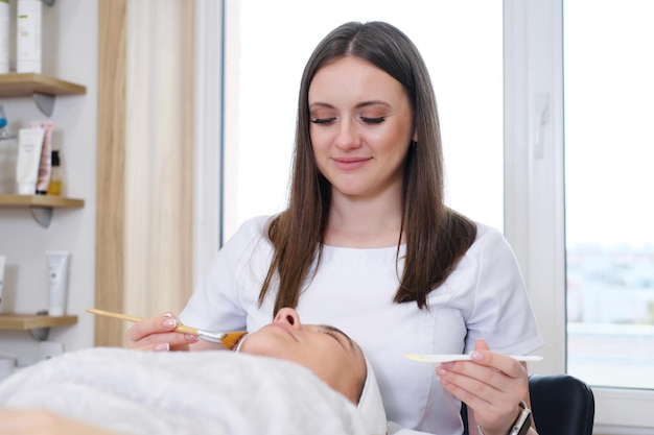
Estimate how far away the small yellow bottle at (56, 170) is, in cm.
221.1
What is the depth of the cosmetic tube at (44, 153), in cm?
217.4
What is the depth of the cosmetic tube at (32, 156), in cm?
214.8
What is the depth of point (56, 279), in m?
2.21
